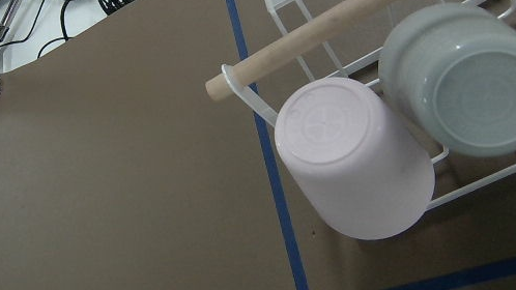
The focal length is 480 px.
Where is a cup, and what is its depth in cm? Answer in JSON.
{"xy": [360, 167], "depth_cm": 22.7}
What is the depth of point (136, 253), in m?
0.470
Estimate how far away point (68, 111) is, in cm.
60.6
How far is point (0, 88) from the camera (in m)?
0.698
